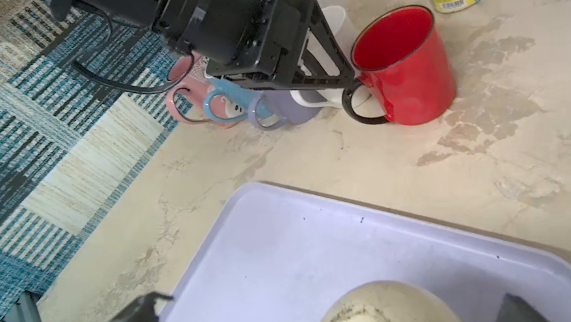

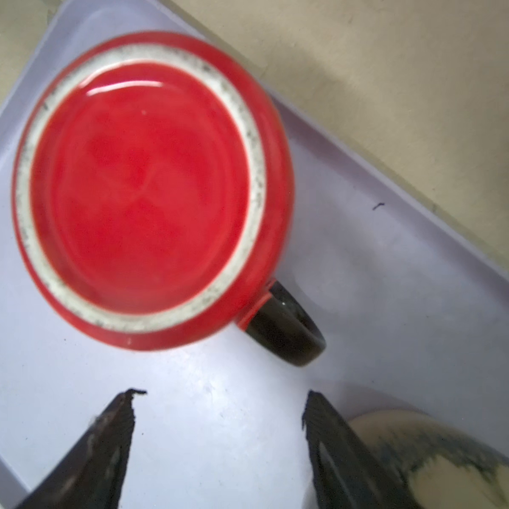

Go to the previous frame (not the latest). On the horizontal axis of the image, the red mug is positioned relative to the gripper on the right.
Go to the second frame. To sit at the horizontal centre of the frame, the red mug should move right.
